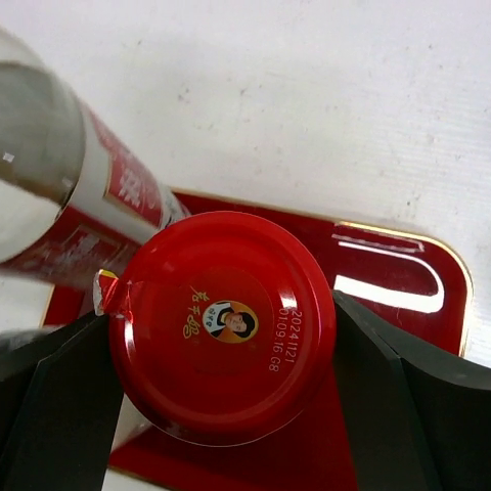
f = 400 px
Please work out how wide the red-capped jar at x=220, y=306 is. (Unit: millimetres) 63
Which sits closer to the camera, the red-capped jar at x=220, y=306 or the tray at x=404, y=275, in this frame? red-capped jar
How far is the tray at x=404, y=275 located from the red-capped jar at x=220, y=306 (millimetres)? 167
